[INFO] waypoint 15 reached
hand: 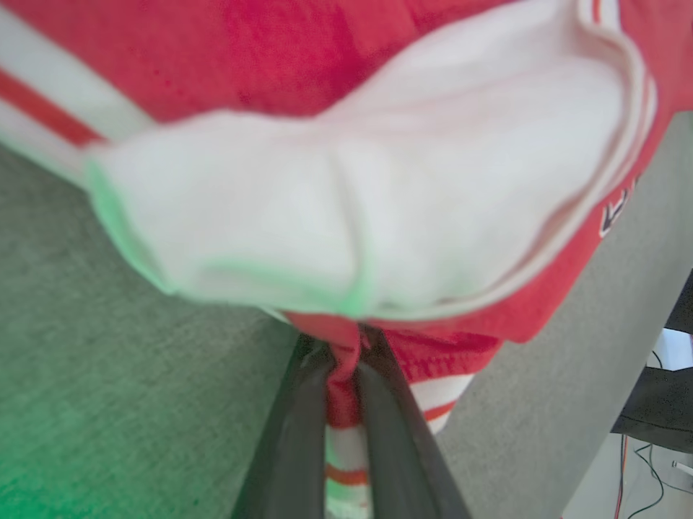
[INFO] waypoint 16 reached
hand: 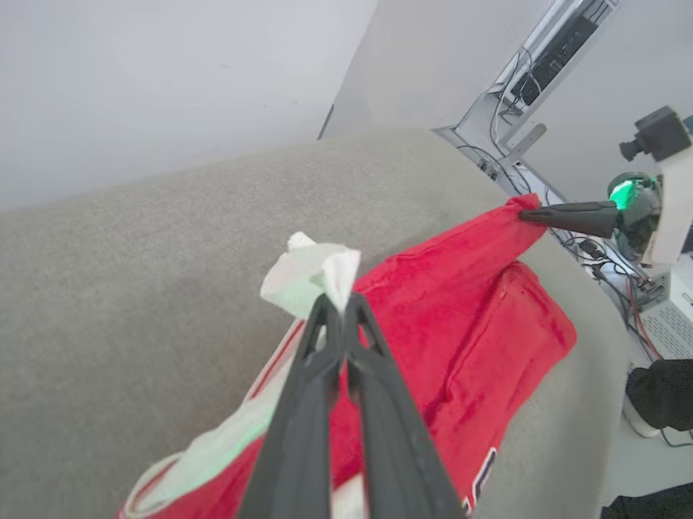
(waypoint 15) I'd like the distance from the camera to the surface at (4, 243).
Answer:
Its depth is about 6.1 centimeters.
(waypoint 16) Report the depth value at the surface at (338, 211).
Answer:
It's about 42.5 centimeters away.
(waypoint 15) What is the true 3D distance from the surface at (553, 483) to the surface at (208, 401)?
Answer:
19.8 centimeters
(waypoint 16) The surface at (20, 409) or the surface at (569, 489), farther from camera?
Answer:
The surface at (569, 489) is farther.
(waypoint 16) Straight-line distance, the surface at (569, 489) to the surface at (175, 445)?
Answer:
Approximately 36.4 centimeters.
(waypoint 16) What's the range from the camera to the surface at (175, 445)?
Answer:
21.2 centimeters.
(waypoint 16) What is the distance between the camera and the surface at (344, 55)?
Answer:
That's 54.4 centimeters.
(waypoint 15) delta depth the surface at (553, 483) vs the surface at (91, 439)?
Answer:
Depth difference is 11.7 centimeters.
